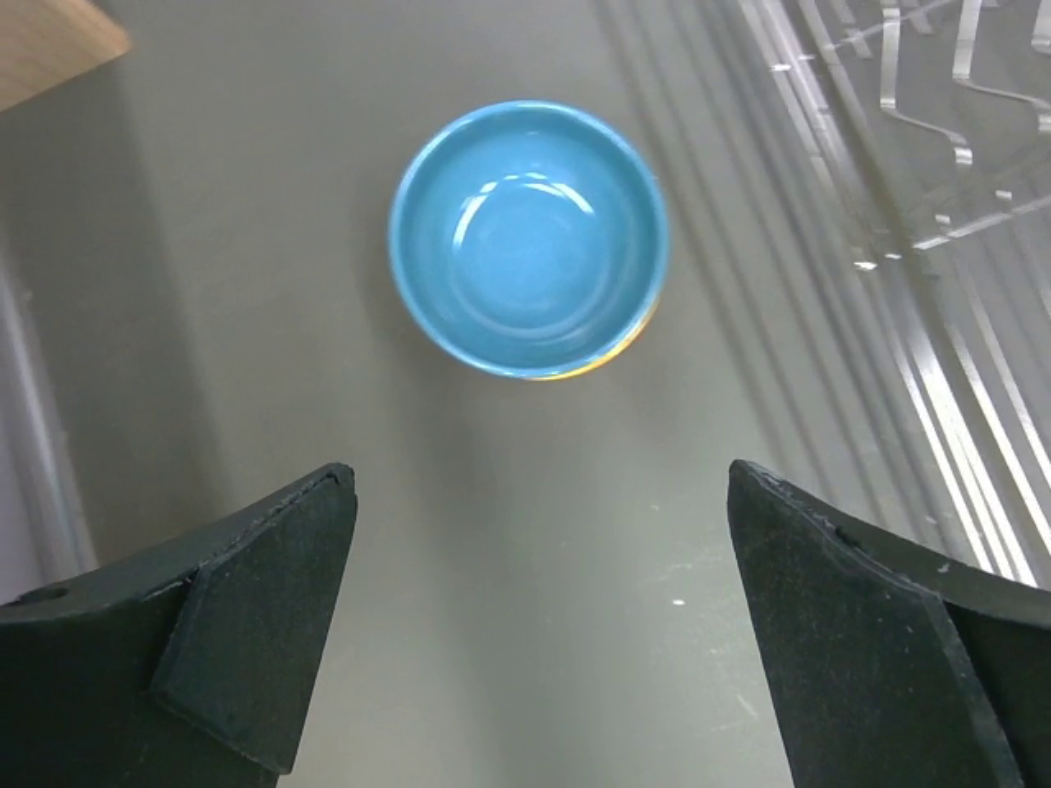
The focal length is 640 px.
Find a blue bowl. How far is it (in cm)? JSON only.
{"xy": [529, 238], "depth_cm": 30.8}
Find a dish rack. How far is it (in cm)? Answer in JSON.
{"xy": [963, 232], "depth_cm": 31.8}
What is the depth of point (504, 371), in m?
0.270
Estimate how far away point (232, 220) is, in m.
0.384
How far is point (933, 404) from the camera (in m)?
0.315
